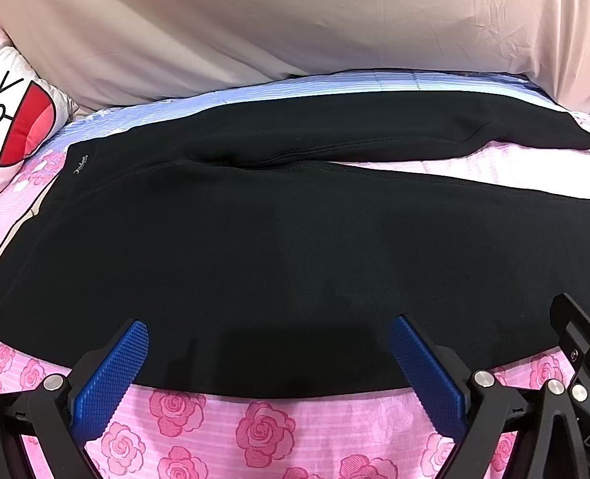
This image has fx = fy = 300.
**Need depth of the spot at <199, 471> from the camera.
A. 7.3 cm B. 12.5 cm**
B

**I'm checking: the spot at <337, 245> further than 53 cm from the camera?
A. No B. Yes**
A

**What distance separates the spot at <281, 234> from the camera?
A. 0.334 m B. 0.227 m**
B

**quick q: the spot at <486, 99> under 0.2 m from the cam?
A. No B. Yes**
A

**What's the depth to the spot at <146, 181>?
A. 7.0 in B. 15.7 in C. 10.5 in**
C

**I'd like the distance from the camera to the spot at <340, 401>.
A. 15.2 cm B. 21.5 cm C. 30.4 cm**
A

